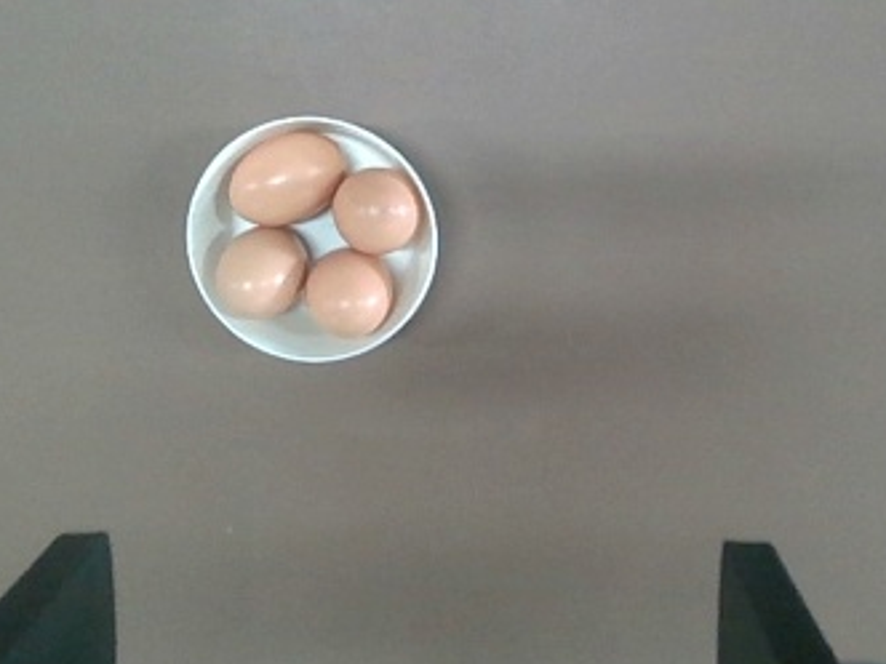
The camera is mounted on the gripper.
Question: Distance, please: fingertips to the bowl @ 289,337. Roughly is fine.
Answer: About 0.35 meters from the bowl.

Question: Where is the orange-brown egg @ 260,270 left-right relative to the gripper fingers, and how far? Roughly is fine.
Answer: My estimate is 0.10 meters left.

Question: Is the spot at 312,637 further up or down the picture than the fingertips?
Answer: The spot at 312,637 is further down in the picture.

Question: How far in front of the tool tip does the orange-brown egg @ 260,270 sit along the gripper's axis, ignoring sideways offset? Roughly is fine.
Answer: Still 0.33 meters.

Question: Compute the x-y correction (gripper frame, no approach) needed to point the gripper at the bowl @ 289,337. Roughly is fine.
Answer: It's 0.09 meters left and 0.05 meters down in the gripper's frame.

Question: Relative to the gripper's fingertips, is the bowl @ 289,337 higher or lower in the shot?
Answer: In the shot, the bowl @ 289,337 appears higher than the gripper's fingertips.

